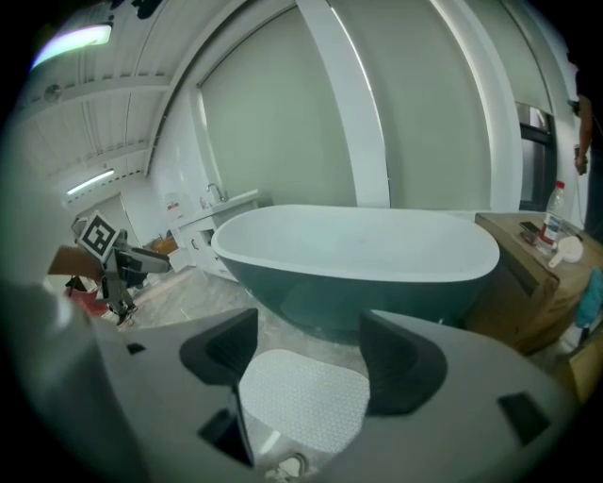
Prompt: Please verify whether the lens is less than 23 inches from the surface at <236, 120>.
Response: No

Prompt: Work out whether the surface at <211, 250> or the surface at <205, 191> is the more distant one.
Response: surface at <205, 191>

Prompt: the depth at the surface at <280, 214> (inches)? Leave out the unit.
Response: 41.0

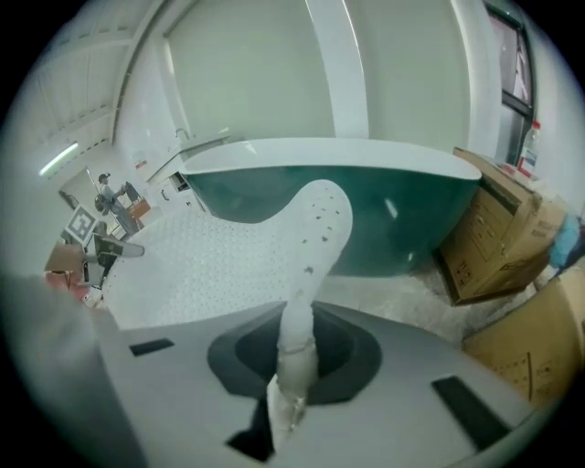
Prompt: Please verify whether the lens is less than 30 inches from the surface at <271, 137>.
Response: No

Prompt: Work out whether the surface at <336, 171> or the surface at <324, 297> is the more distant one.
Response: surface at <324, 297>

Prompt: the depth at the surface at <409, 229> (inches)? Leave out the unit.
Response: 13.6

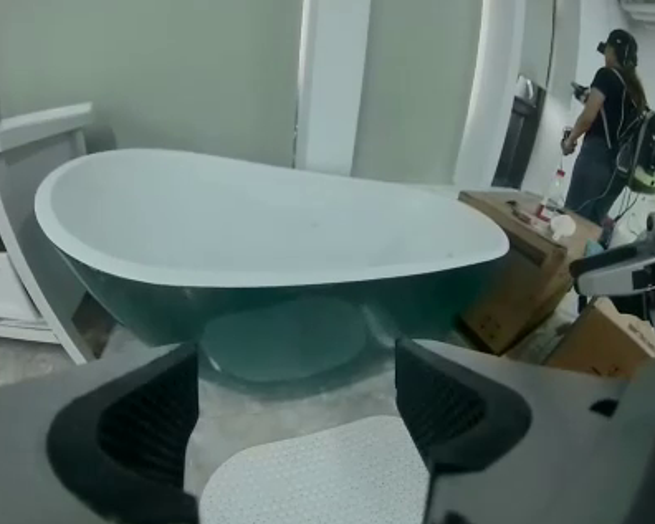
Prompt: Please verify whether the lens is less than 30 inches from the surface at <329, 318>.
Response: Yes

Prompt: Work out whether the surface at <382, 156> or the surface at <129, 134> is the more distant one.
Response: surface at <382, 156>

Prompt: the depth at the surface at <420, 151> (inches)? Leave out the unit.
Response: 49.8

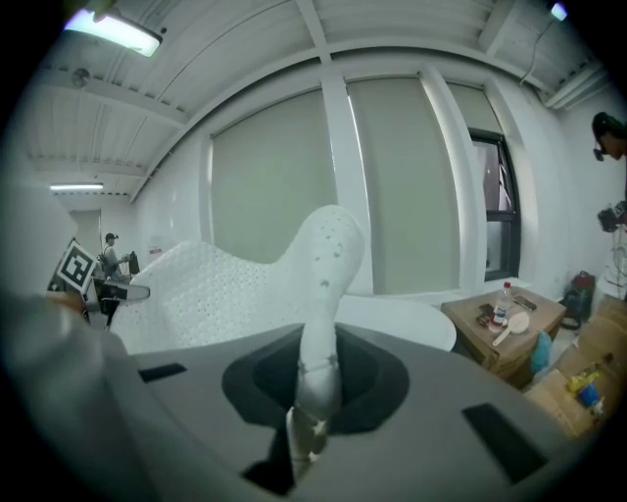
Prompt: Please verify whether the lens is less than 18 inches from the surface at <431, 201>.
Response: No

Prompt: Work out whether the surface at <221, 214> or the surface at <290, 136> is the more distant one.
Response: surface at <221, 214>

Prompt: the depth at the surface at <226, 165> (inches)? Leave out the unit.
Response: 58.4

